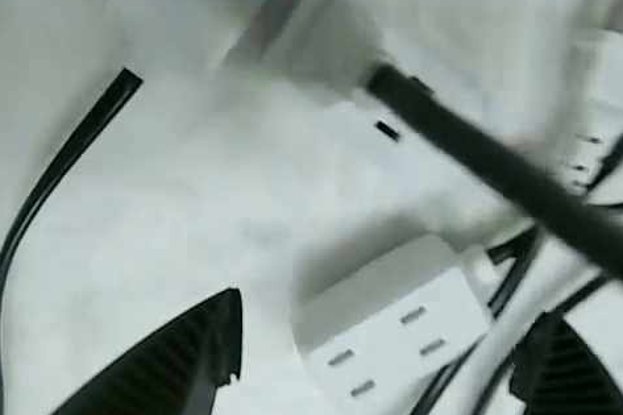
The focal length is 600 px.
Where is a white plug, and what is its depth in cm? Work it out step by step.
Location: (410, 311)
Edges: (360, 269), (430, 373)
Apparent size = sqrt((430 - 360)^2 + (373 - 269)^2) = 125 px
Actual size ≈ 3.4 cm
Distance = focal length * actual size / apparent size = 600 * 3.4 / 125 = 16.3 cm
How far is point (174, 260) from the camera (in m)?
0.168
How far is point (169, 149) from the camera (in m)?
0.155
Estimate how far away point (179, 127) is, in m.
0.153
